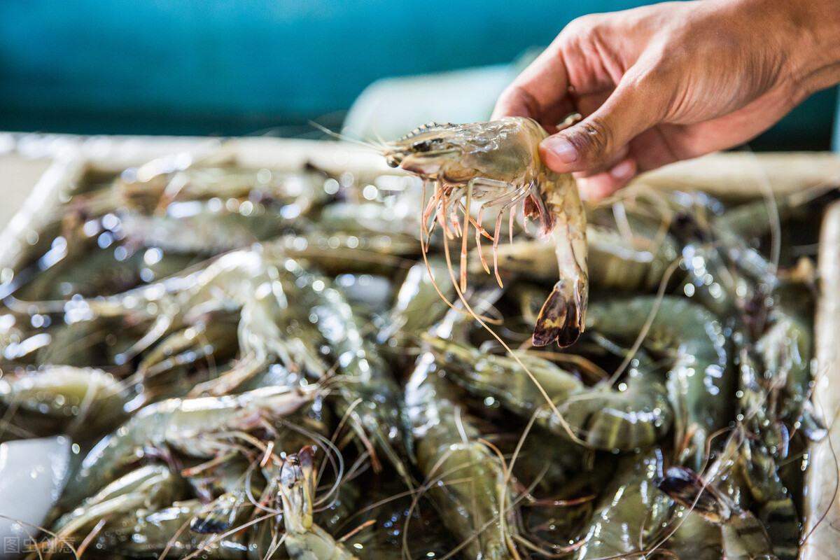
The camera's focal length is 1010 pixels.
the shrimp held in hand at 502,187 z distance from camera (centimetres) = 40.6
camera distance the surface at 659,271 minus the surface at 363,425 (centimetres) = 9.0
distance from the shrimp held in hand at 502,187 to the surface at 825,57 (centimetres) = 21.4
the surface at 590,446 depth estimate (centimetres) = 49.8
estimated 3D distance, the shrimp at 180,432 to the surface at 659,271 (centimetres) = 28.6
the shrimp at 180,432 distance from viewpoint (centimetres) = 51.4
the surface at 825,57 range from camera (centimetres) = 51.0
